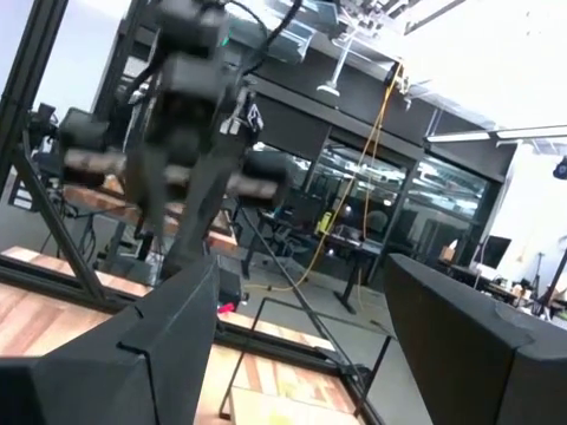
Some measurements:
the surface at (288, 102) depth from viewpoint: 440 cm
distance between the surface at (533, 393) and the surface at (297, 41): 439 cm
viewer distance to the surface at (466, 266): 463 cm
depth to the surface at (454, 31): 341 cm
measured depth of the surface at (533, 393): 6 cm
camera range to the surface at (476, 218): 488 cm
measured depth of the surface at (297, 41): 403 cm
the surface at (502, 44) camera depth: 333 cm
